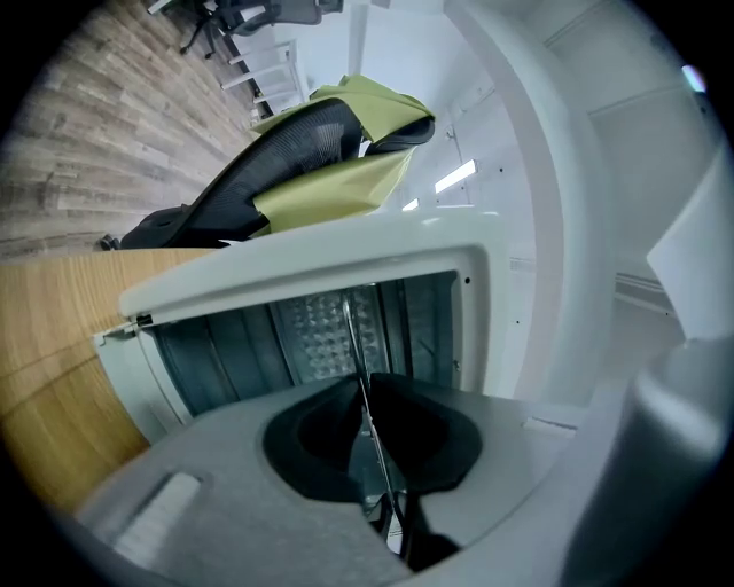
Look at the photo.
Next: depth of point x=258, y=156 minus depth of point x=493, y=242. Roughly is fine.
From the camera, point x=258, y=156 is more distant than point x=493, y=242 by 13 centimetres.
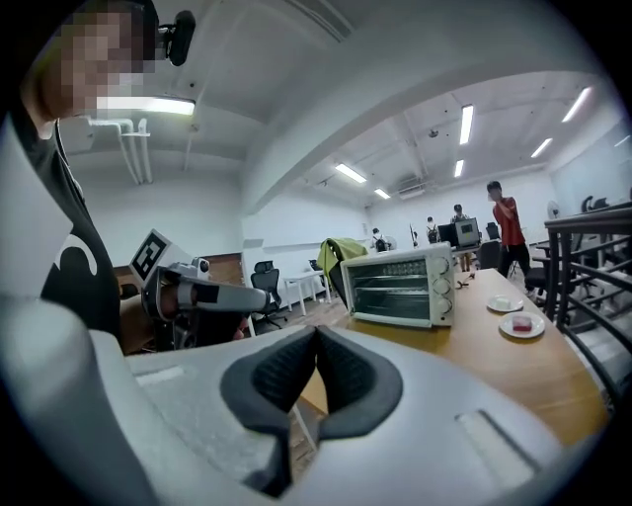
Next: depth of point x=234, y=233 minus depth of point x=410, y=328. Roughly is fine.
From the camera, point x=234, y=233 is more distant than point x=410, y=328 by 221 centimetres.
